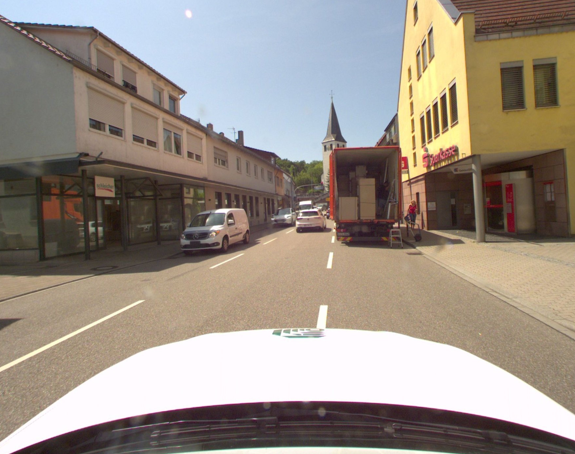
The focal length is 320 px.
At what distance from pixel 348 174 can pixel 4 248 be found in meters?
16.4

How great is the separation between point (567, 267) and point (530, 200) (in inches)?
279

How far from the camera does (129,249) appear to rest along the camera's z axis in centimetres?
1468

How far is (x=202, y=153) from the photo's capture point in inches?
803

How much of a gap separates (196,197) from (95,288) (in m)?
14.3

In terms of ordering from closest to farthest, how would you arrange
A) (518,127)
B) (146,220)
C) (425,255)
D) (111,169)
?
1. (425,255)
2. (518,127)
3. (111,169)
4. (146,220)

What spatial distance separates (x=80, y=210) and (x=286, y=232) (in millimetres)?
11752

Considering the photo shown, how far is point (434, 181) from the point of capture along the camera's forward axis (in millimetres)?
16648

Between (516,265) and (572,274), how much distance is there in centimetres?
118

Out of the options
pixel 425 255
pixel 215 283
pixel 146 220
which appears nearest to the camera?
pixel 215 283

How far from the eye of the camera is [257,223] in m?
32.1

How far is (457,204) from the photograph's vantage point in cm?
1670

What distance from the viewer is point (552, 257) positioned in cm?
786

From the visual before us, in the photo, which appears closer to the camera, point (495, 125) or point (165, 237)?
point (495, 125)

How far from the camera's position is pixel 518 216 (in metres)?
12.7

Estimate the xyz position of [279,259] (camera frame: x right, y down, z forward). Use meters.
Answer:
(-0.26, 0.96, 9.78)

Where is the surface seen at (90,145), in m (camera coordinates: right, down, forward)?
(-7.26, -3.01, 11.75)

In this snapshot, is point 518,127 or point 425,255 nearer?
point 425,255

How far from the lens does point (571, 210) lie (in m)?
10.5

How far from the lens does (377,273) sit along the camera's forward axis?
737 cm

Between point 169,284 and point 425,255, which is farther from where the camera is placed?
point 425,255

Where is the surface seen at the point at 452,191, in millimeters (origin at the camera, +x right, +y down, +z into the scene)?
(8762, -1909, 16688)

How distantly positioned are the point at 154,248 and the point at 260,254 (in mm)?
6354
